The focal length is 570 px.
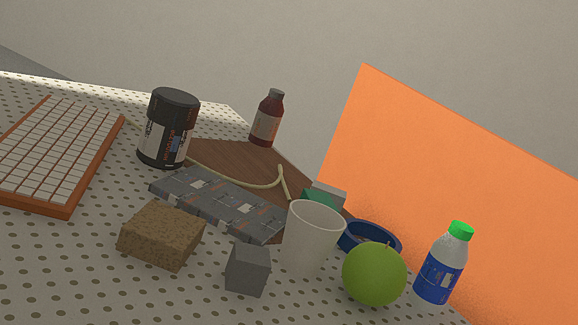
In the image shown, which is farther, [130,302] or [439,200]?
[439,200]

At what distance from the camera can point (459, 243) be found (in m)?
0.717

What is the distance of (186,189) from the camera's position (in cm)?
80.6

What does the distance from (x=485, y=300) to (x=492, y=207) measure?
184 mm

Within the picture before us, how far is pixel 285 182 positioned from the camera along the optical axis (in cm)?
98.3

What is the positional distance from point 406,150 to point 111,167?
0.730 m

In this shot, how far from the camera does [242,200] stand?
2.737 ft

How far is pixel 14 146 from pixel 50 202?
14.2 centimetres

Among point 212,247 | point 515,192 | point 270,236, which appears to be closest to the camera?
point 212,247

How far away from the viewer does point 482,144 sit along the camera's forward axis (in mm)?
1164

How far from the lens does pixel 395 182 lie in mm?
1345

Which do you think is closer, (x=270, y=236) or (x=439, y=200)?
(x=270, y=236)

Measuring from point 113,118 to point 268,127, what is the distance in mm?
293

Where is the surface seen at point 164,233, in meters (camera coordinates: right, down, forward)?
(-0.140, 0.079, 0.645)

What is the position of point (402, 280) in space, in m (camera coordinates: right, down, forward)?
(0.136, 0.141, 0.684)

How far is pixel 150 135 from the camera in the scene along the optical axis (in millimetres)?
846

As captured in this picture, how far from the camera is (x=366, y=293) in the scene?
0.677 m

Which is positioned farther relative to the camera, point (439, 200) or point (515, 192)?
point (439, 200)

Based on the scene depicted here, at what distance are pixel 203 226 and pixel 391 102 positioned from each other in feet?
2.607

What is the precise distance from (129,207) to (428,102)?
2.553 ft

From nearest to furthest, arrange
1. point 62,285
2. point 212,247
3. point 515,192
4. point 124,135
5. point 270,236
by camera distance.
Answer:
point 62,285 → point 212,247 → point 270,236 → point 124,135 → point 515,192

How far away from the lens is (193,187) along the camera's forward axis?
2.682ft

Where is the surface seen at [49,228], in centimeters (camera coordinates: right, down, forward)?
(-26.4, 7.3, 63.2)
